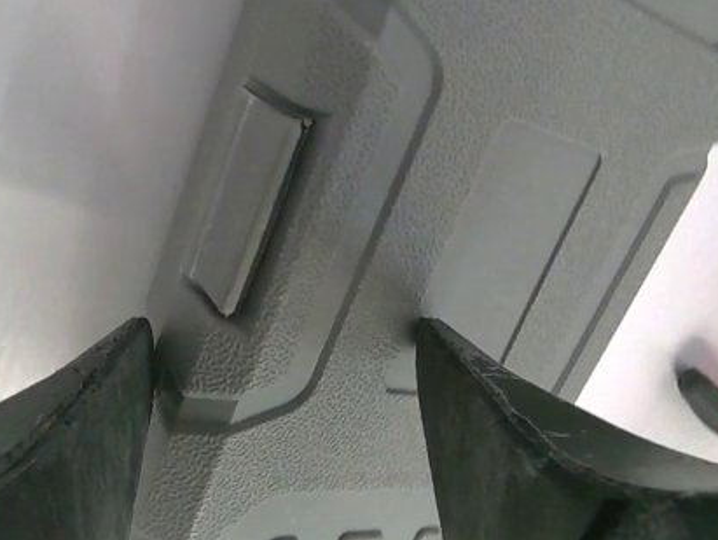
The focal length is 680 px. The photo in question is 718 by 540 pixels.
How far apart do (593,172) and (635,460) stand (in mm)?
90

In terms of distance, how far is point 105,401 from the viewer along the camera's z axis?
0.106 metres

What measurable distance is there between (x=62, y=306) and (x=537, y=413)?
11.6cm

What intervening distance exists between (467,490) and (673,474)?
1.81 inches

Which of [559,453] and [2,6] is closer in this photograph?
[559,453]

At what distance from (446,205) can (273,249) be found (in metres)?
0.037

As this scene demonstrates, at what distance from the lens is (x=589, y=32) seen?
135 millimetres

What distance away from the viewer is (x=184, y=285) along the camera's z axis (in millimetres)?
125

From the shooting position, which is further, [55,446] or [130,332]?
[130,332]

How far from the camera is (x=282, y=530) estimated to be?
15.7 centimetres

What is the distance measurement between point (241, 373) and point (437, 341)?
3.8 centimetres

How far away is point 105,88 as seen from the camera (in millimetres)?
141

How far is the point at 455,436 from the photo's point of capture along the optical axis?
0.117 meters

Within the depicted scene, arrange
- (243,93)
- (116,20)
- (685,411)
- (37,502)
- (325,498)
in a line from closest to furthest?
(37,502)
(243,93)
(116,20)
(325,498)
(685,411)

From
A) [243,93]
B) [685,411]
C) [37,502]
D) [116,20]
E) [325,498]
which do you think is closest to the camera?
[37,502]

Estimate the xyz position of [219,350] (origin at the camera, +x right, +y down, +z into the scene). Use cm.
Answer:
(-2.7, 1.5, 12.7)

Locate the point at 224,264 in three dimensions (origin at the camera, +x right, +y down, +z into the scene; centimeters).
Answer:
(-2.4, -0.1, 12.1)

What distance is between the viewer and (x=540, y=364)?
0.576ft

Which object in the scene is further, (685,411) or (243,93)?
(685,411)

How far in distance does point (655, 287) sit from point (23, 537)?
251 millimetres

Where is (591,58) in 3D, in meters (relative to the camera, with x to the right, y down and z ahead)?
(0.046, -0.042, 0.138)

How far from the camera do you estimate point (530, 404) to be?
0.321 feet

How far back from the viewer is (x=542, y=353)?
174 millimetres
